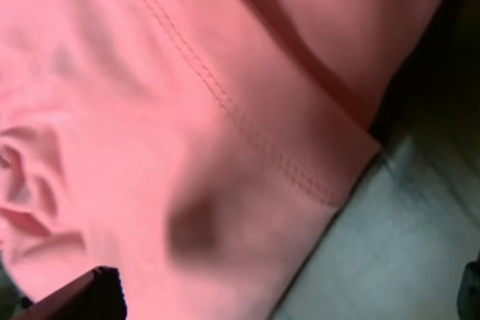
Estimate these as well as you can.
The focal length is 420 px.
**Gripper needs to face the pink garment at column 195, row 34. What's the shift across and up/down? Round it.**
2 centimeters left, then 5 centimeters up.

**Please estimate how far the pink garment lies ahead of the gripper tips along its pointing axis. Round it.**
2 centimeters.

